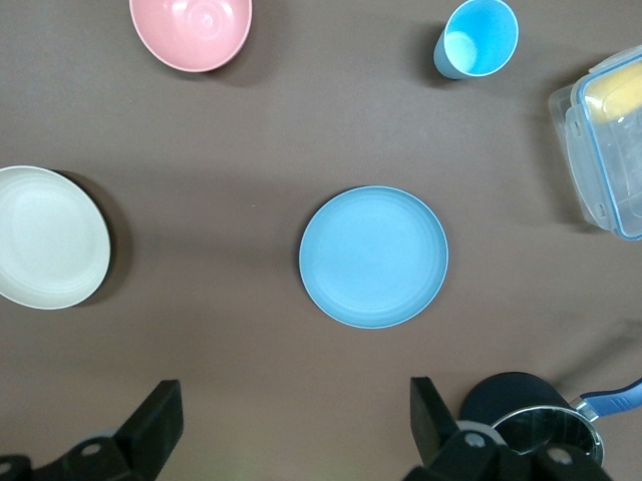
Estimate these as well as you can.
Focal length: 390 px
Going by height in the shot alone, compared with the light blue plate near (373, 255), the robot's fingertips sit lower.
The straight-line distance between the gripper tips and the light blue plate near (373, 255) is 38.9 cm.
